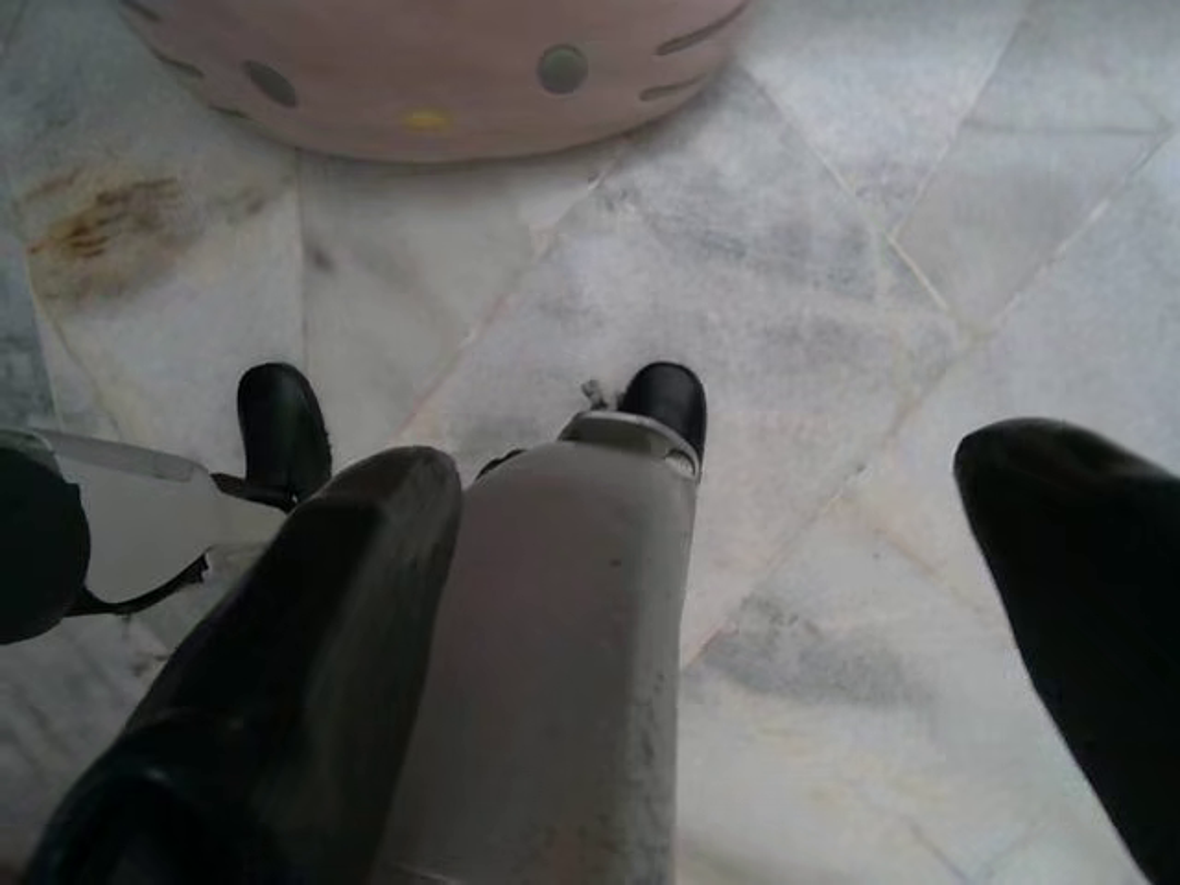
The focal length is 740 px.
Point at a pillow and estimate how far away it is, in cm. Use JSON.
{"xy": [434, 76], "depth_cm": 45.0}
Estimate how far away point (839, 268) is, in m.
0.59
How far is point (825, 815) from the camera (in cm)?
64.4
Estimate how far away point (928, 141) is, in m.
0.58
